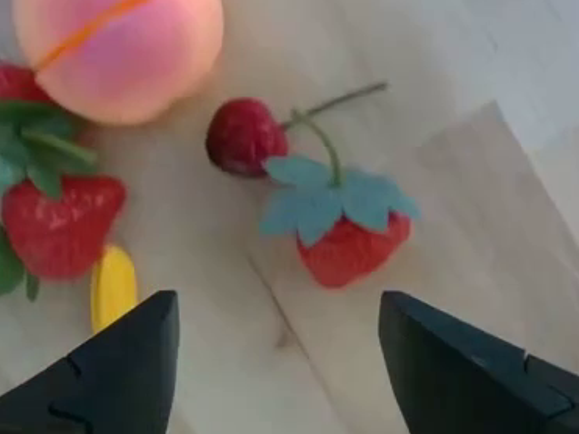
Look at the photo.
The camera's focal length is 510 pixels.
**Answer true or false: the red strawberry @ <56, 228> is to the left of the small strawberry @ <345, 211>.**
True.

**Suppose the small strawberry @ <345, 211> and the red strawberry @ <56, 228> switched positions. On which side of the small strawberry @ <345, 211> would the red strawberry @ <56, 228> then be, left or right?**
Right.

